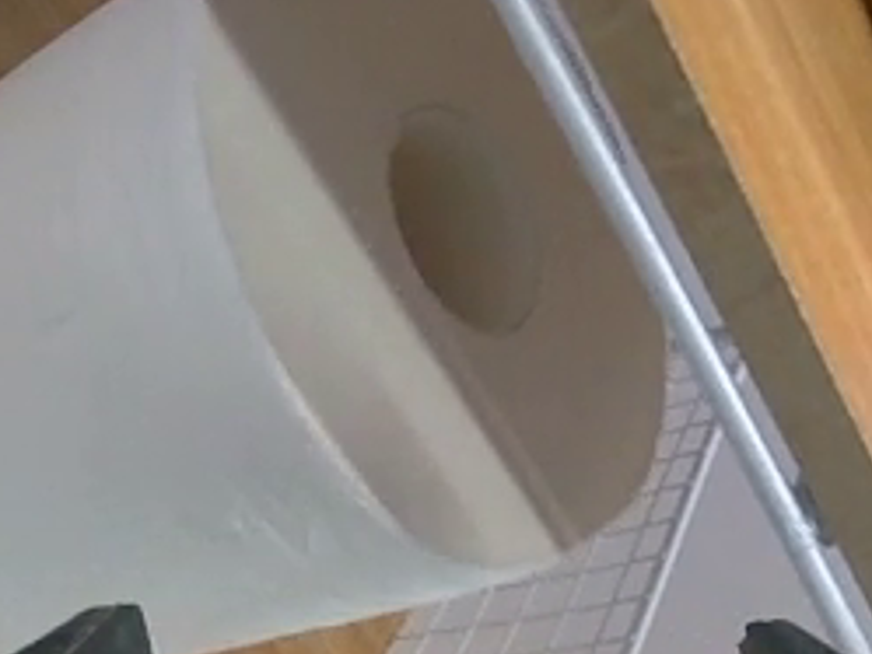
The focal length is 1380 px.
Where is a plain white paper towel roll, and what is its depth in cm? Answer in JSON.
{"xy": [243, 330], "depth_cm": 17.0}
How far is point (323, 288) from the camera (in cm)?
18.1
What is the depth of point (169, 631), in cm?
22.1
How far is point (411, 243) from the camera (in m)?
0.203
